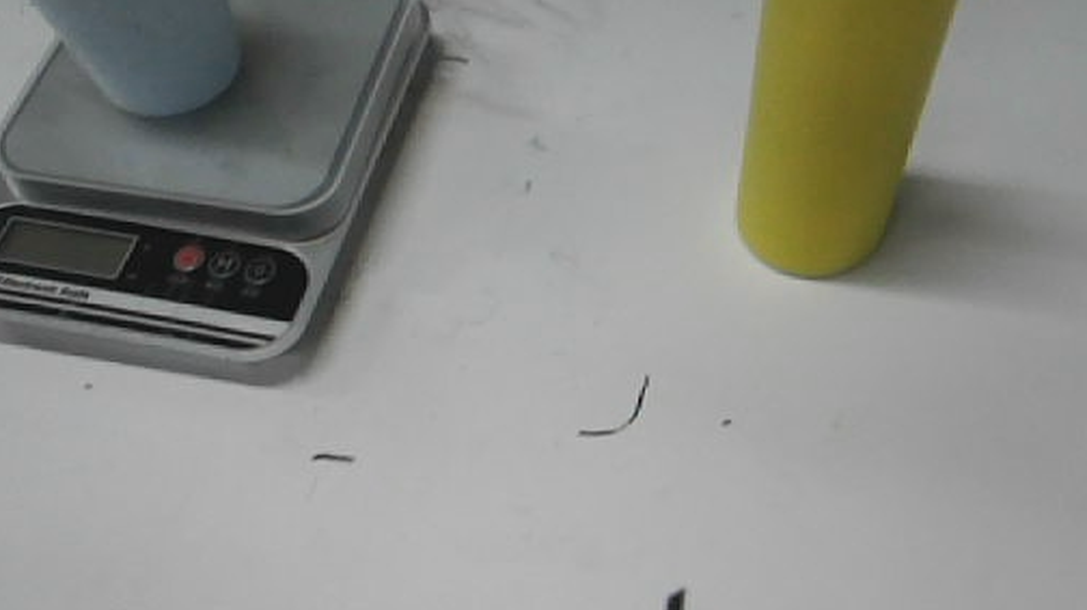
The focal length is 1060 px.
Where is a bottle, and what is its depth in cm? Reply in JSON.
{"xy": [857, 11], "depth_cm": 32.0}
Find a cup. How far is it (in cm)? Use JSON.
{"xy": [139, 11], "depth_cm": 37.9}
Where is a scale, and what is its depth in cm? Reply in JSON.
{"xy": [182, 242], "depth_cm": 42.0}
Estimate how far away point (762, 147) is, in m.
0.390
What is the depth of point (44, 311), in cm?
40.7
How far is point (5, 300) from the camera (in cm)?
40.8
